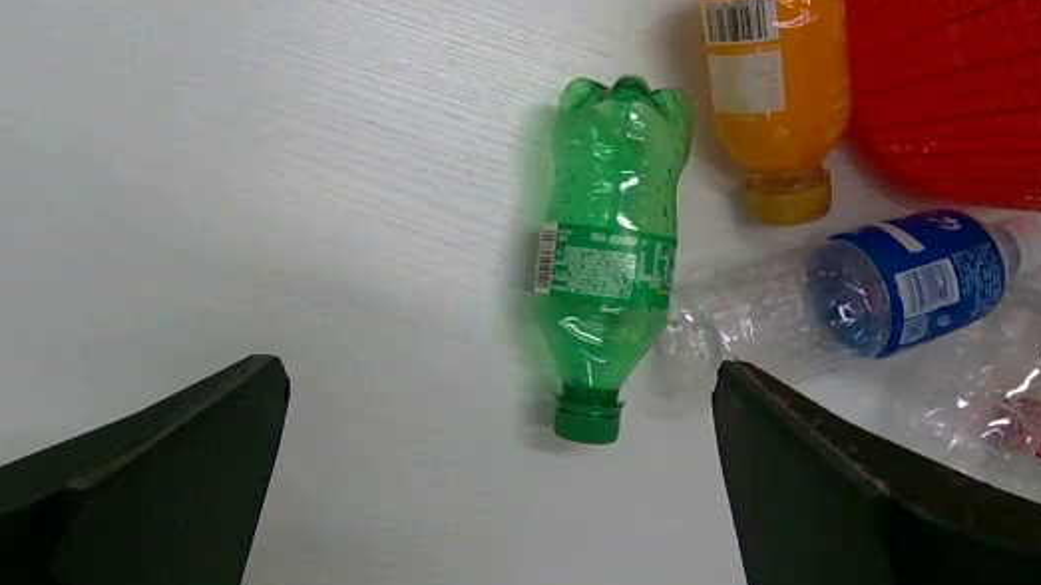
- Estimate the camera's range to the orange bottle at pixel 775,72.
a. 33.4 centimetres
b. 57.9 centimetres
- a
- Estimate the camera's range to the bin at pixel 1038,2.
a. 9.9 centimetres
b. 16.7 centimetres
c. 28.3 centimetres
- c
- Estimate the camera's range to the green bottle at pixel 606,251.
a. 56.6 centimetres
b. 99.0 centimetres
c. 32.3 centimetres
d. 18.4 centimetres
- c
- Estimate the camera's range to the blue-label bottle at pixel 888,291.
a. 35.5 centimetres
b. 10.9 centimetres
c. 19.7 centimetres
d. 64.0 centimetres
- a
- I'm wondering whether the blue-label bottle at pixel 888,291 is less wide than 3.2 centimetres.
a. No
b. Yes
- a
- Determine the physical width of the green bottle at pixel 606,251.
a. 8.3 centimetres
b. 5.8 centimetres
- b
